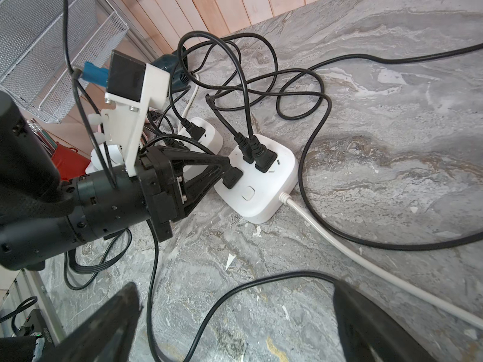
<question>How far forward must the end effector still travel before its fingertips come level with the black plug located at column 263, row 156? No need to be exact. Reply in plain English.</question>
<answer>The fingertips would come level with the black plug located at column 263, row 156 after a forward move of 167 mm.</answer>
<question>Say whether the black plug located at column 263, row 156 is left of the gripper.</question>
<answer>no</answer>
